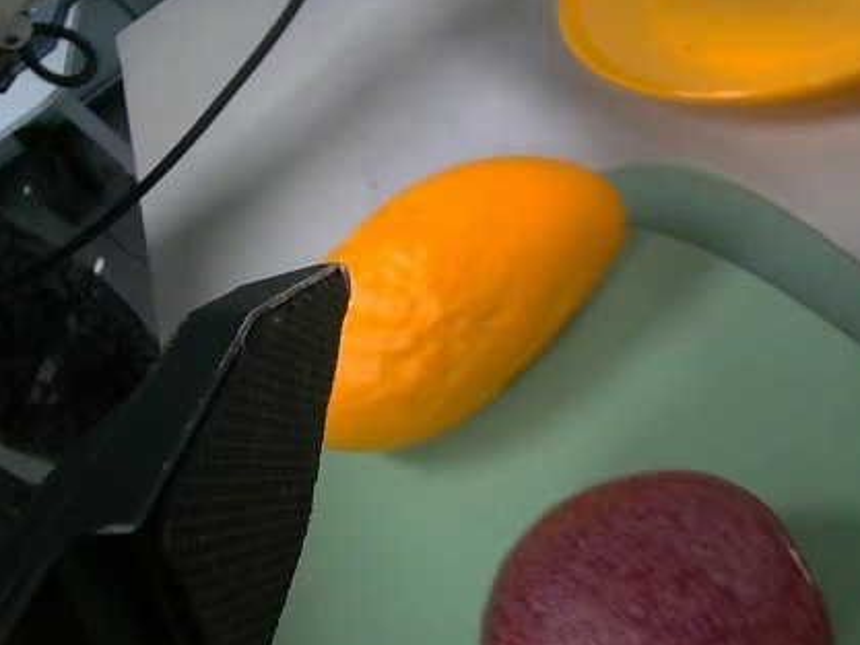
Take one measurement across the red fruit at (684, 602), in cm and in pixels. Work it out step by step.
True span ≈ 5.9 cm
Edge pixels: (489, 602), (821, 602)
Apparent span = 821 − 489 = 332 px
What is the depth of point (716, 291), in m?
0.221
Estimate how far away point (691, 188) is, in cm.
25.0
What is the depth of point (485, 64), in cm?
35.7
